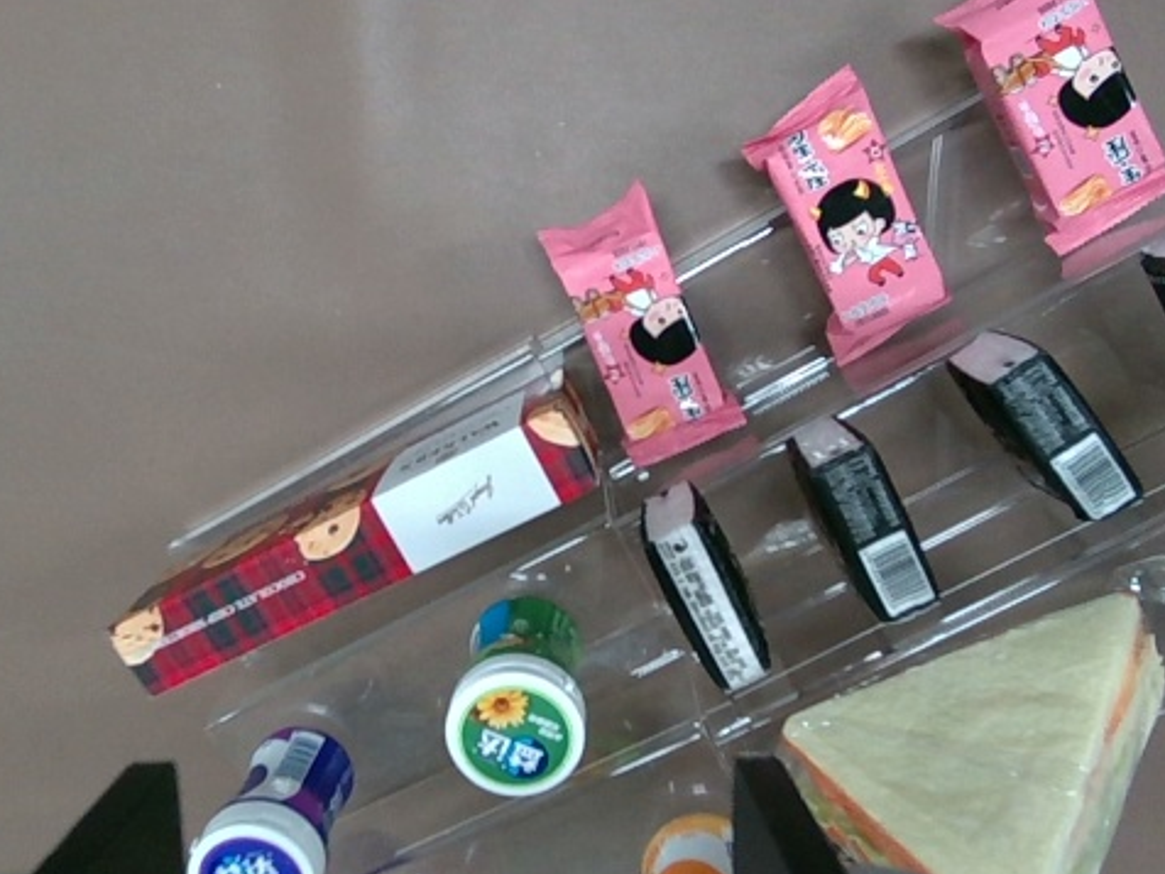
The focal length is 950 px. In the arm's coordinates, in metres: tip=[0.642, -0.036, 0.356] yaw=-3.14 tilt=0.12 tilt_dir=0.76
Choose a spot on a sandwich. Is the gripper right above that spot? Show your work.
Sandwich: at (972, 772)
Going straight down, the gripper lands at: (554, 446)
Offset right in the picture ≈ 0.146 m
Offset up in the picture ≈ -0.092 m
Picture right, in the arm's axes = (cos(yaw), sin(yaw)) = (cos(-3.14), sin(-3.14)) = (-1.000, -0.002)
Picture up, in the arm's axes = (-sin(yaw), cos(yaw)) = (0.002, -1.000)
Move = offset right * picture right + offset up * picture up = 0.146 * (-1.000, -0.002) + (-0.092) * (0.002, -1.000) = (-0.146, 0.092) m
Target = tip + move = (0.642, -0.036) + (-0.146, 0.092) = (0.496, 0.056) m
Length of the move = sqrt((-0.146)^2 + 0.092^2) = 0.173 m
Lined up (within 0.02 m)? 0.173 >= 0.02, so no
